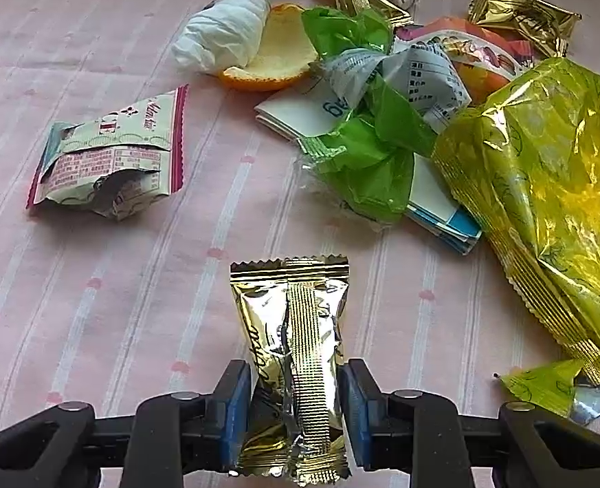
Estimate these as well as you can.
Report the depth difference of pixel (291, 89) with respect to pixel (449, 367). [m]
0.054 meters
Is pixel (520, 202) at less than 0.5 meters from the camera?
yes
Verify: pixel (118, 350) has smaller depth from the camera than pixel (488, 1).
yes
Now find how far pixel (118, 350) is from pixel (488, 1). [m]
0.291 meters
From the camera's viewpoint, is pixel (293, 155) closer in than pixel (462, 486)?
no
